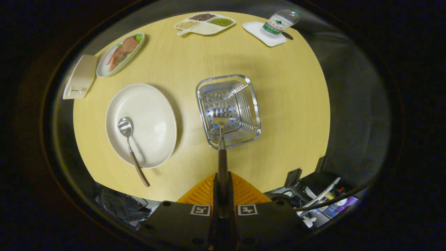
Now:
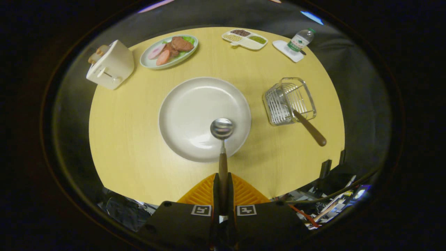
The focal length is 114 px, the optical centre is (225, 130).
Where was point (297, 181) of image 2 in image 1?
hidden
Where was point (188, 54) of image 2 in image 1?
[131, 55]
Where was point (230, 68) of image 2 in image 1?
[169, 64]
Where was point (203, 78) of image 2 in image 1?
[133, 85]
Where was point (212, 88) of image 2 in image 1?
[144, 93]
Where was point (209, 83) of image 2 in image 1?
[140, 89]
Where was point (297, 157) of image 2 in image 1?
[242, 169]
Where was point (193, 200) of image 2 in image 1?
on the gripper
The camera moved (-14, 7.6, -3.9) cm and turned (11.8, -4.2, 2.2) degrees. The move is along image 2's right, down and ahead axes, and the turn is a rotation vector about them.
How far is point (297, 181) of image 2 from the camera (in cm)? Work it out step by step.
Same point in image 1: hidden, so can't triangulate
Depth by eye: about 27.2 cm
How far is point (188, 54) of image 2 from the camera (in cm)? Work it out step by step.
Same point in image 1: (131, 55)
Lens distortion: too large to triangulate
Depth by eye: about 25.6 cm
